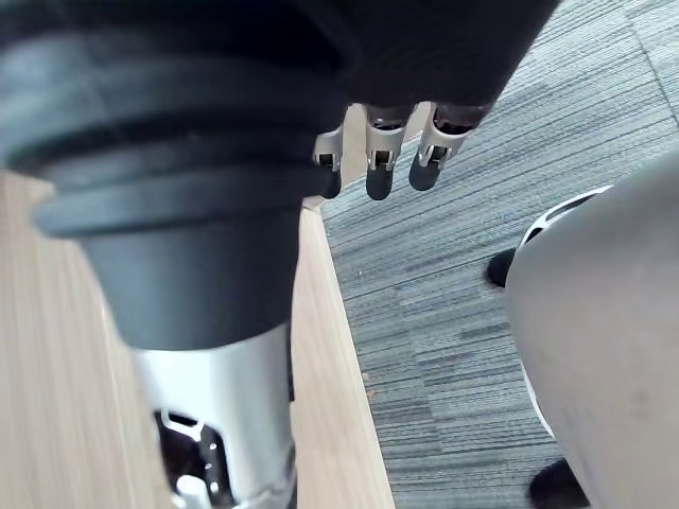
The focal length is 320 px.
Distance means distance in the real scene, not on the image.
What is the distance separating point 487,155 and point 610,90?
0.652 feet

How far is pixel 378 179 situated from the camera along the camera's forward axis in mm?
176

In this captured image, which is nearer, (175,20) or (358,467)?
(175,20)

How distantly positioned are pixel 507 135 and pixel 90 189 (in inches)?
26.15

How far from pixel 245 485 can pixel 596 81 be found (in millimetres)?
723

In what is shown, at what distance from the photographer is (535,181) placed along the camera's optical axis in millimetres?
540

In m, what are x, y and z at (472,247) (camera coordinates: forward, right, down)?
(0.577, 0.258, -0.034)

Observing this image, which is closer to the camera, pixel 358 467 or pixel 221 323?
pixel 221 323

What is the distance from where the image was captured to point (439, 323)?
0.592 meters

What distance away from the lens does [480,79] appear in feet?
0.228

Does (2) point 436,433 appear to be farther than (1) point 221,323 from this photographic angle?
Yes

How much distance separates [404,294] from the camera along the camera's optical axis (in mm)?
626

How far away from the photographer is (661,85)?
1.540 ft

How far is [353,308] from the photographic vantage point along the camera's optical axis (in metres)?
0.671

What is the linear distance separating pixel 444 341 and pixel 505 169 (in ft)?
1.073

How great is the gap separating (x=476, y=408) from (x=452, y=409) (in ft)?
0.134

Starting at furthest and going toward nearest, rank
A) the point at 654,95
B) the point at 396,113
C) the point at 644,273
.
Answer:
the point at 654,95 > the point at 644,273 > the point at 396,113

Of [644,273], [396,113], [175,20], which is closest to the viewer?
[175,20]

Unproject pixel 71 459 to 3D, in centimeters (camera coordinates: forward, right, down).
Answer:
(30.5, -25.0, 18.8)

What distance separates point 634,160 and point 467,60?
621 millimetres

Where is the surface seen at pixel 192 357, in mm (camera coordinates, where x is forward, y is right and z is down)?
(49, -21, 14)

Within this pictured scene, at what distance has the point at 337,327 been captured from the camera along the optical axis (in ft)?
2.108

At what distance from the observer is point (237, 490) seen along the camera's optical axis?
0.057m
